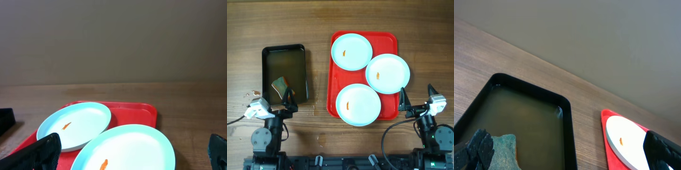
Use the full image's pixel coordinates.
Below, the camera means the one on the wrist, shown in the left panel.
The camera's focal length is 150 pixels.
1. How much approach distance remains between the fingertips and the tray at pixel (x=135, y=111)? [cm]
30.4 cm
